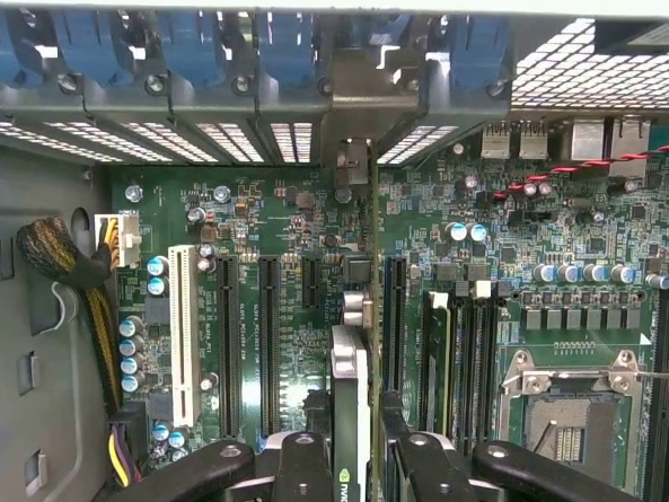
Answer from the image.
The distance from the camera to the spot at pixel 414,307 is 22.3 cm.
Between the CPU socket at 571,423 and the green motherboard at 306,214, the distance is 17.6 cm.
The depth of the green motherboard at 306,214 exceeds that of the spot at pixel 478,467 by 12.3 cm.
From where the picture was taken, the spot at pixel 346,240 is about 22.0 cm away.
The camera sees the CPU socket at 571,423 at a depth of 23.1 cm.
